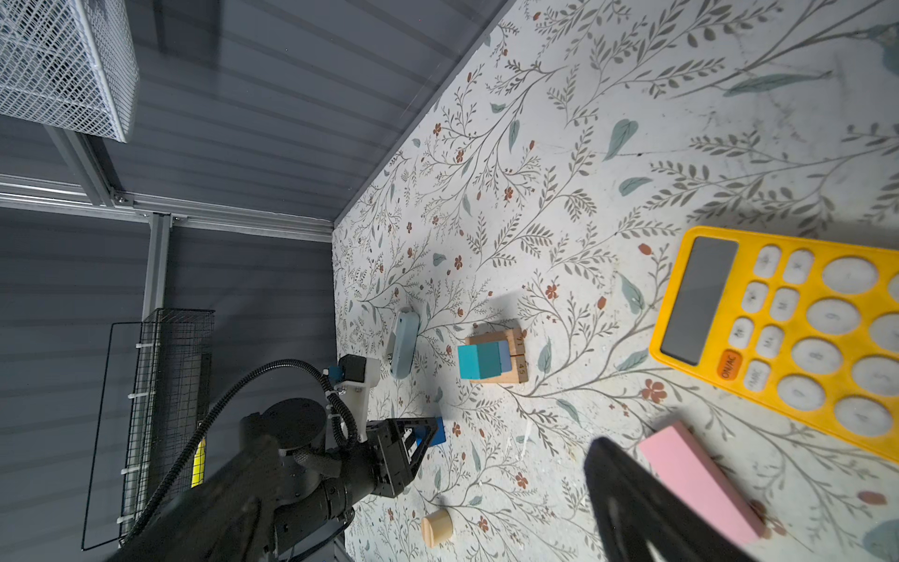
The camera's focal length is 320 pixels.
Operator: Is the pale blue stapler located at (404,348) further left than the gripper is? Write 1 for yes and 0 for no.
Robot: 1
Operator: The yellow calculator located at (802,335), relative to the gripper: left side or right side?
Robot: Right.
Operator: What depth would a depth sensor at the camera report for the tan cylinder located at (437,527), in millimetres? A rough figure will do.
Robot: About 394 millimeters.
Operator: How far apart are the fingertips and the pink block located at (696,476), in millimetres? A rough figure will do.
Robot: About 202 millimeters.
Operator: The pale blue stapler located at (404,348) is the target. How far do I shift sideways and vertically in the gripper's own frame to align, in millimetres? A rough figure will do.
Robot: Left by 41 millimeters, then down by 222 millimeters.
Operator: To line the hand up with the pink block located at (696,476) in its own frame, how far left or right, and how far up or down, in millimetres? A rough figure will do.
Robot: Right by 163 millimeters, then down by 104 millimeters.
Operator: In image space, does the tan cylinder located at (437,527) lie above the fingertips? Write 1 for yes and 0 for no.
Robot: 0.
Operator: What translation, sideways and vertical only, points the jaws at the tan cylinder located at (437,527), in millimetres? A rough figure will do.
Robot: Right by 7 millimeters, then down by 355 millimeters.
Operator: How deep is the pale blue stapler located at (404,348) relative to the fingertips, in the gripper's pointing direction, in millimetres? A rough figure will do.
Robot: About 320 millimeters.
